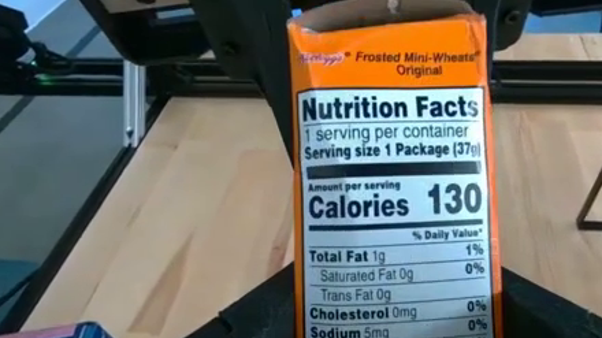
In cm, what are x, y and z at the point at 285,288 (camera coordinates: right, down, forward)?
(-0.3, 2.4, 8.7)

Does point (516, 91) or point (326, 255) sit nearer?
point (326, 255)

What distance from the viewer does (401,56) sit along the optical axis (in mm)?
85

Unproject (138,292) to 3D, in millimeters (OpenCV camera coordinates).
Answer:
(-155, 119, 438)

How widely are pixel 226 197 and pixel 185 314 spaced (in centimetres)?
14.4

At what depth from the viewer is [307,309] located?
8.0 cm

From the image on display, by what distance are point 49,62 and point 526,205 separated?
714 millimetres

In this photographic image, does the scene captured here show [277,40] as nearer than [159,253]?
Yes

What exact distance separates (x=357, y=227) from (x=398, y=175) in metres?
0.01

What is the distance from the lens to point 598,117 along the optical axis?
52.1 centimetres

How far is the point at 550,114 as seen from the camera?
53.6 centimetres

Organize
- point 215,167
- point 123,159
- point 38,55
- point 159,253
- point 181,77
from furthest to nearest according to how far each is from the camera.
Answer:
point 38,55 → point 181,77 → point 123,159 → point 215,167 → point 159,253

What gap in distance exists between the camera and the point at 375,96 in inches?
3.31

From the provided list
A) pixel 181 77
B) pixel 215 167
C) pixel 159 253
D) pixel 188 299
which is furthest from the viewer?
pixel 181 77

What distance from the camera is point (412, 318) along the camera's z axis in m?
0.08

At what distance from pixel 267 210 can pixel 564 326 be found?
0.43m

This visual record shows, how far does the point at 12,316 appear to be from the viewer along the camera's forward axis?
1.436ft

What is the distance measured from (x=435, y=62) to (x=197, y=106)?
1.950 feet

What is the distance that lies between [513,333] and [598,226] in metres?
0.42

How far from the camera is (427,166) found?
8.1 cm

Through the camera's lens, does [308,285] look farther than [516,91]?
No

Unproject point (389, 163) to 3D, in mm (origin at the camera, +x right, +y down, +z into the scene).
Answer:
(17, -1, 81)

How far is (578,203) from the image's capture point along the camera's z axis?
1.418 feet
